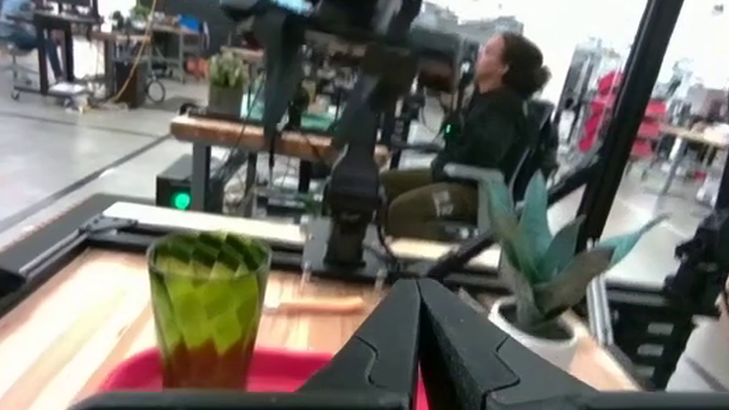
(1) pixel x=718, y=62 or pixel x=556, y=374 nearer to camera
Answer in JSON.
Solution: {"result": "pixel x=556, y=374"}
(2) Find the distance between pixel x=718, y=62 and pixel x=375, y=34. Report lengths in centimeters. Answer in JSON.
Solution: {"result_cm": 585}
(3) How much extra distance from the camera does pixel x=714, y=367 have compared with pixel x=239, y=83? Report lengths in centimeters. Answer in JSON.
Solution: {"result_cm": 38}
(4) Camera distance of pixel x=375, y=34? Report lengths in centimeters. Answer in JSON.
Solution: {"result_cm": 35}
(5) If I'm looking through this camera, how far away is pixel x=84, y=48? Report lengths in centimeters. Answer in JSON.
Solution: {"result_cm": 511}
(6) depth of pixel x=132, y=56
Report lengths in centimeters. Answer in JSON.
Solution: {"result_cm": 521}
